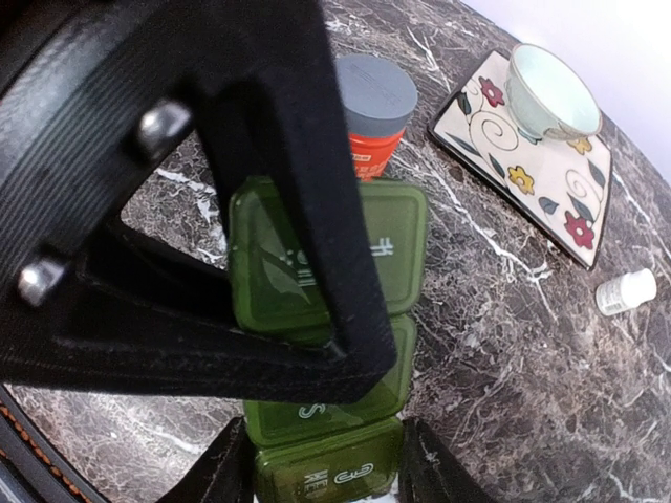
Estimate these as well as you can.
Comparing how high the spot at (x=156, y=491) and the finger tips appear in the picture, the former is lower.
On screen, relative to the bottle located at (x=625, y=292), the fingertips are lower.
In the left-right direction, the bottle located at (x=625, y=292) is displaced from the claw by 27.3 cm to the right.
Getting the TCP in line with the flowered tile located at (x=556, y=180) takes 23.7 cm to the right and 1.8 cm up.
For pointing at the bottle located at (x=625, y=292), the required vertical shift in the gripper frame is down.
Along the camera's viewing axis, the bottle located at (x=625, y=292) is 24.8 cm out.
